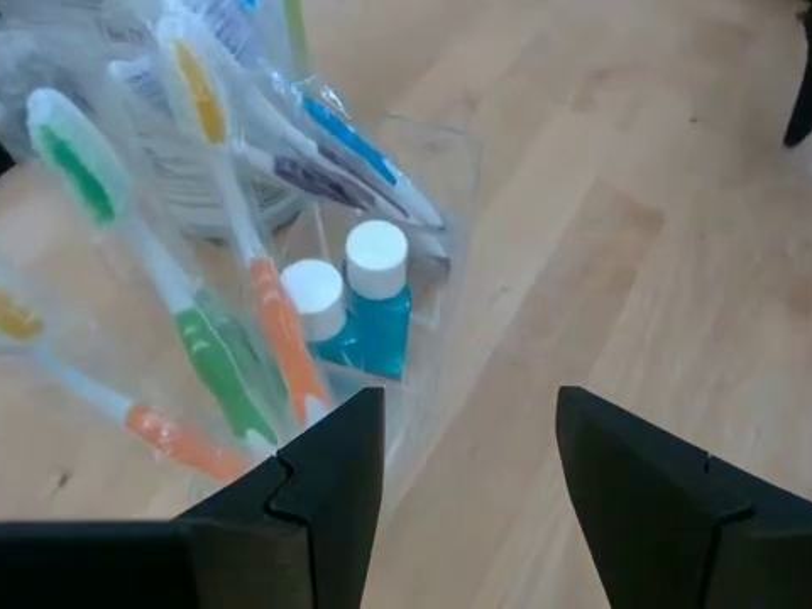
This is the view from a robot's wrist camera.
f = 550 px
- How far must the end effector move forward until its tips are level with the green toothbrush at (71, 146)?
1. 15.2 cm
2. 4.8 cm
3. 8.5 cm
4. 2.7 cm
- 4
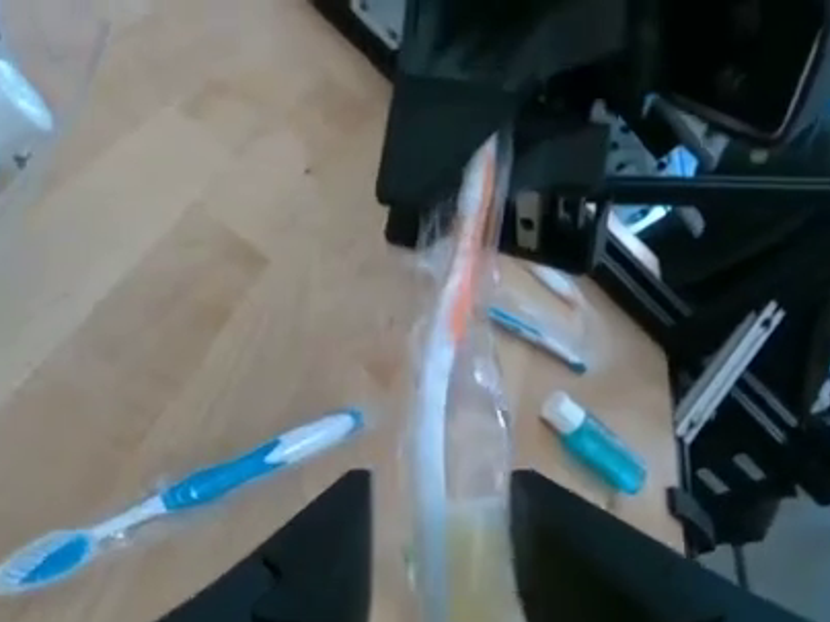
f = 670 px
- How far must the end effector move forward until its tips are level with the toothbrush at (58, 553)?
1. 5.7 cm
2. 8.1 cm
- 2
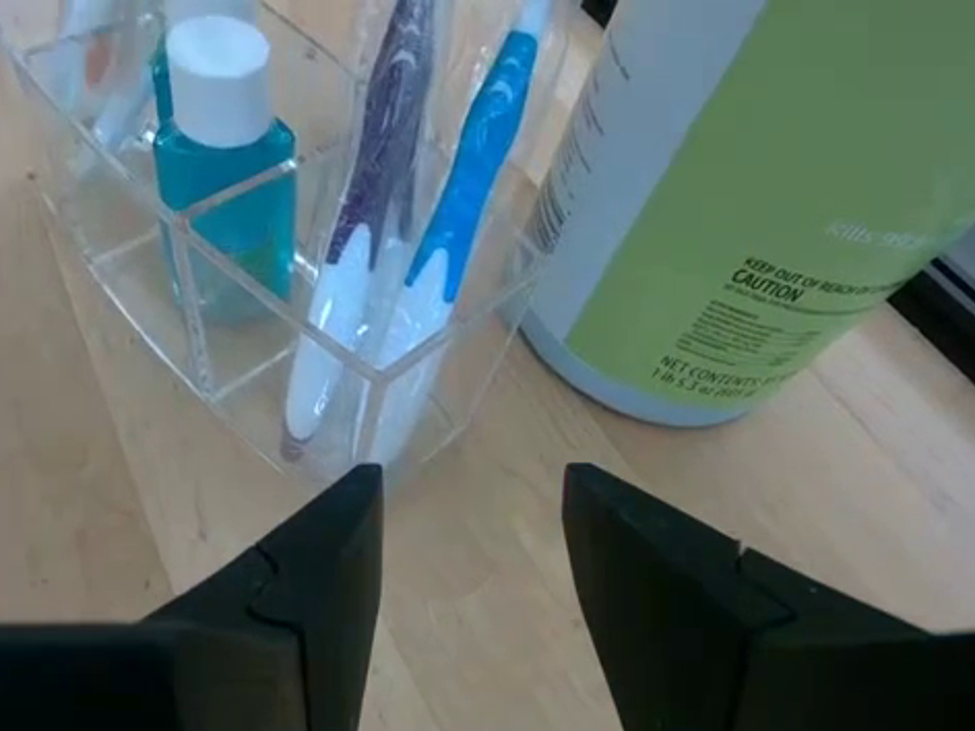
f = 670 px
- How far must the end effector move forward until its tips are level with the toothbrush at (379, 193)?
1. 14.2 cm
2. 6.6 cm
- 2
